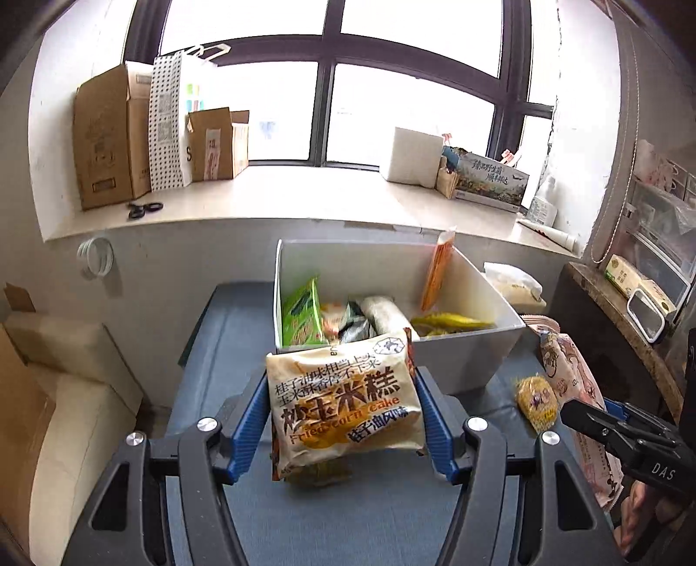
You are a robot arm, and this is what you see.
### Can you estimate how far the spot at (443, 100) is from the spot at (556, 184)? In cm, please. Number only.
52.4

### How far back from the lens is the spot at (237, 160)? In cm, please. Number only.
66.4

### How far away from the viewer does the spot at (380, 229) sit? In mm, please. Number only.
456

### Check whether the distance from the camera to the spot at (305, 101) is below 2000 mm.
Yes

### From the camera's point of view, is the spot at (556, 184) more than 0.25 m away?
Yes

